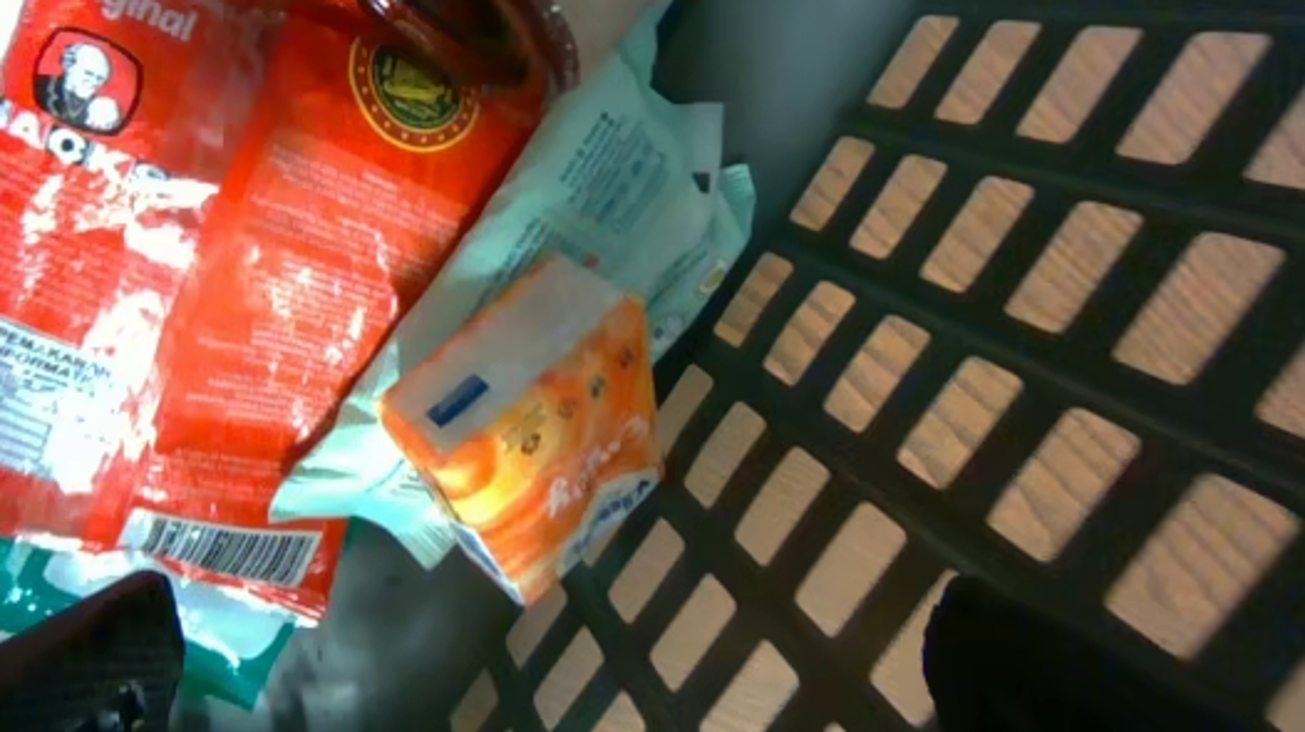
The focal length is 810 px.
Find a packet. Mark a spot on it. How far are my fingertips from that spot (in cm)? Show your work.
Where the fingertips would meet: at (538, 618), depth ≈ 9.5 cm
Packet: at (522, 415), depth ≈ 14.7 cm
Ahead = object depth - fingertip depth = 14.7 - 9.5 = 5.2 cm
Right of the fingertips ≈ -0.4 cm
Down from the fingertips ≈ -1.9 cm
Total distance = √(ahead² + right² + down²) = √(5.2² + (-0.4)² + (-1.9)²) = 5.6 cm
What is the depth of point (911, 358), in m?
0.170
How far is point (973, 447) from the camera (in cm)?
15.2
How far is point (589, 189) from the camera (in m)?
0.174
